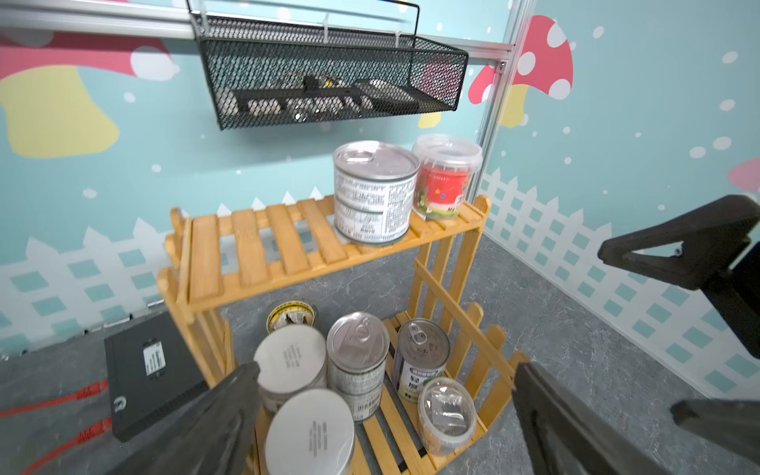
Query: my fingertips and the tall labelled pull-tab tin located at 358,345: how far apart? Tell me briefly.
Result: 0.236 metres in a straight line.
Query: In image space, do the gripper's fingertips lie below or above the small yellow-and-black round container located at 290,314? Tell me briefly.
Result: In the picture, the gripper's fingertips are below the small yellow-and-black round container located at 290,314.
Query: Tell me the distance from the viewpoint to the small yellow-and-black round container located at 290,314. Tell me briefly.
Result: Looks like 0.491 metres.
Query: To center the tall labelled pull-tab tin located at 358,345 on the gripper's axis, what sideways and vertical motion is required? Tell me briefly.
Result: The gripper should go 0.030 metres left and 0.169 metres down.
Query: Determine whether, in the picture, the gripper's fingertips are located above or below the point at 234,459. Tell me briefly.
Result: In the picture, the gripper's fingertips are above the point at 234,459.
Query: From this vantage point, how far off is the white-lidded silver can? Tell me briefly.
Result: 0.257 metres.
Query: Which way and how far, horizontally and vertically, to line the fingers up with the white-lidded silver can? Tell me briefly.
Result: Jog 0.070 metres left and 0.191 metres down.
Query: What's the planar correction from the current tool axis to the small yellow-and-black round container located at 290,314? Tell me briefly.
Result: Go 0.172 metres left and 0.263 metres down.
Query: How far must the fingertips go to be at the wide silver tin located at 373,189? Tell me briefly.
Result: About 0.135 metres.
